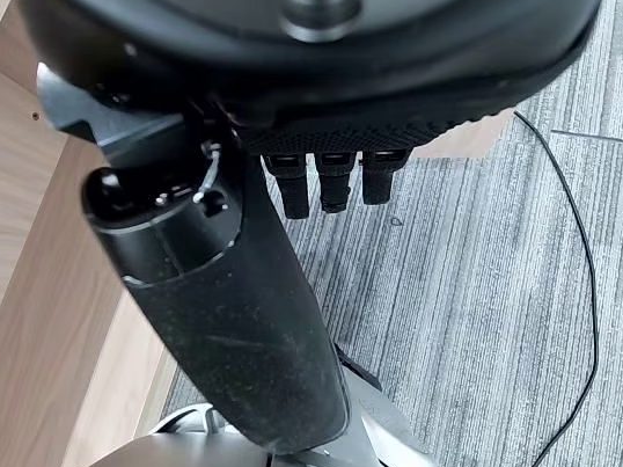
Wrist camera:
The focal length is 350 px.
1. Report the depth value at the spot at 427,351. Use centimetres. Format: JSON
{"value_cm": 54.0}
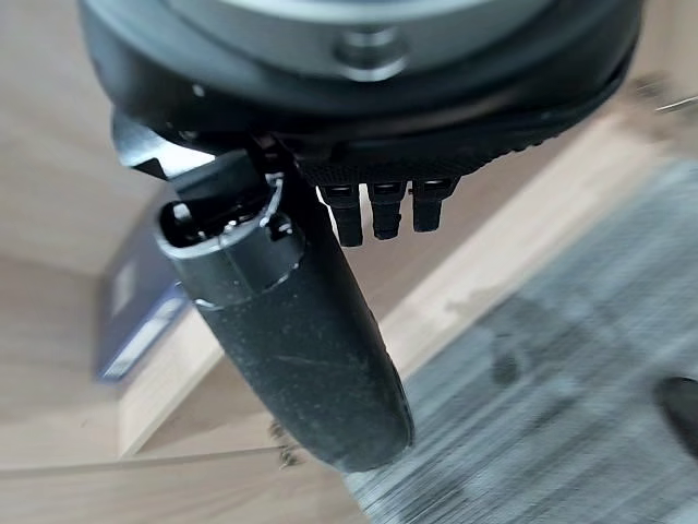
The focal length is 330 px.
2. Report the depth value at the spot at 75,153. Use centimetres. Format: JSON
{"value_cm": 45.4}
